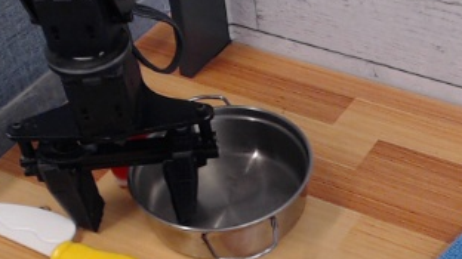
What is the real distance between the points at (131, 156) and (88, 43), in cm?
7.4
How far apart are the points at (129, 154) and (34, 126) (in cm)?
4.8
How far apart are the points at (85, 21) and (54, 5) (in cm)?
1.5
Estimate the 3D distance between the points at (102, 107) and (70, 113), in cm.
3.4
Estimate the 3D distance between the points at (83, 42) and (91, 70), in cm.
1.3
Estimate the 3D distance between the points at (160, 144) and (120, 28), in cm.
6.5
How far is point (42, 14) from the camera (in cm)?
40.2
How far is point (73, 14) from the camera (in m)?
0.401
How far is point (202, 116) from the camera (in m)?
0.455
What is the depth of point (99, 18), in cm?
40.4
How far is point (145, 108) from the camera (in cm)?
46.2
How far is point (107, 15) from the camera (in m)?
0.413
